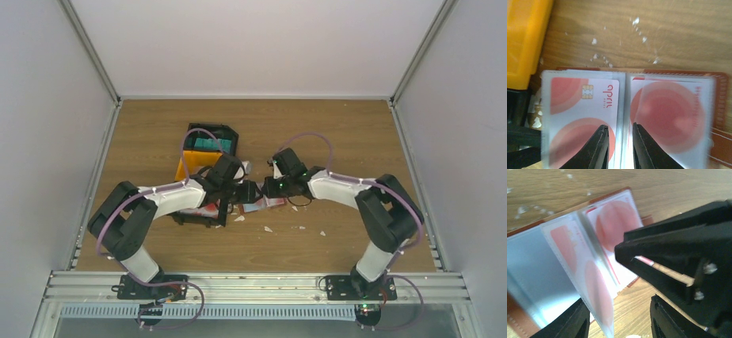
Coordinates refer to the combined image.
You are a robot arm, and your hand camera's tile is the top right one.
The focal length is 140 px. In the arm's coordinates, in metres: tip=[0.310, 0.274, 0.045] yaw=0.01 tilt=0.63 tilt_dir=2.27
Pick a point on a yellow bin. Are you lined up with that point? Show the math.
Yellow bin: pixel (524, 39)
Where the gripper would land if lowered vertically: (631, 124)
Offset right in the picture: about -0.095 m
Offset up in the picture: about 0.077 m
Picture right, in the arm's axes = (cos(yaw), sin(yaw)) = (cos(0.01), sin(0.01)) = (1.000, 0.010)
Picture up, in the arm's axes = (-sin(yaw), cos(yaw)) = (-0.010, 1.000)
Move = offset right * picture right + offset up * picture up = -0.095 * (1.000, 0.010) + 0.077 * (-0.010, 1.000) = (-0.096, 0.076) m
Target = tip + move = (0.310, 0.274) + (-0.096, 0.076) = (0.214, 0.350) m
Distance to move = sqrt((-0.096)^2 + 0.076^2) = 0.122 m
Lined up (within 0.02 m)? 0.122 >= 0.02, so no
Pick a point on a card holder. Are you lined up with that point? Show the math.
Card holder: pixel (721, 106)
Where the gripper would land if lowered vertically: (631, 124)
Offset right in the picture: about 0.064 m
Offset up in the picture: about 0.017 m
Picture right, in the arm's axes = (cos(yaw), sin(yaw)) = (cos(0.01), sin(0.01)) = (1.000, 0.010)
Picture up, in the arm's axes = (-sin(yaw), cos(yaw)) = (-0.010, 1.000)
Move = offset right * picture right + offset up * picture up = 0.064 * (1.000, 0.010) + 0.017 * (-0.010, 1.000) = (0.064, 0.018) m
Target = tip + move = (0.310, 0.274) + (0.064, 0.018) = (0.374, 0.292) m
Distance to move = sqrt(0.064^2 + 0.018^2) = 0.066 m
Lined up (within 0.02 m)? 0.066 >= 0.02, so no
